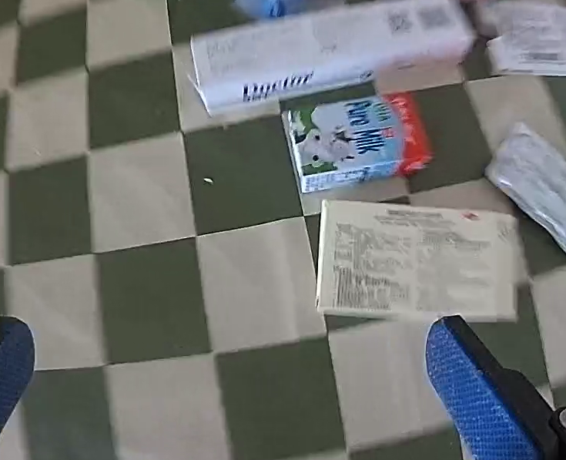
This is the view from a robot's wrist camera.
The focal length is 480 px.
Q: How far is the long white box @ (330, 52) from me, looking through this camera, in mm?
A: 304 mm
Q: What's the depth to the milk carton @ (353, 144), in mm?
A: 298 mm
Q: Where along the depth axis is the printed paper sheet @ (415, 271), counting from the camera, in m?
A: 0.295 m
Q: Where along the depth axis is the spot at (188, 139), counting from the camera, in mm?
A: 319 mm
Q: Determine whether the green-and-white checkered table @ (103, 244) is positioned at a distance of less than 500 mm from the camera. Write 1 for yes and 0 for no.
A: 1
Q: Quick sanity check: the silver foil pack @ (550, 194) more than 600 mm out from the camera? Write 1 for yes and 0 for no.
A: 0
